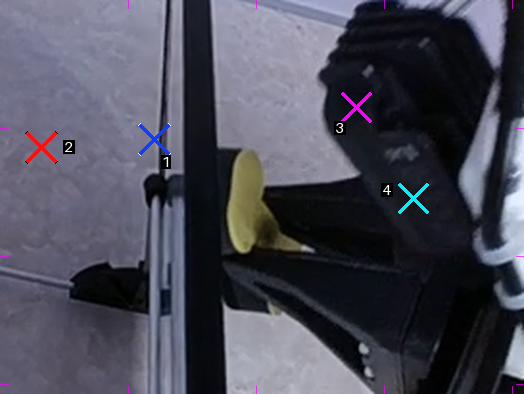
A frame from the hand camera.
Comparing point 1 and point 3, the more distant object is point 1.
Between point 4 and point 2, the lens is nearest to point 4.
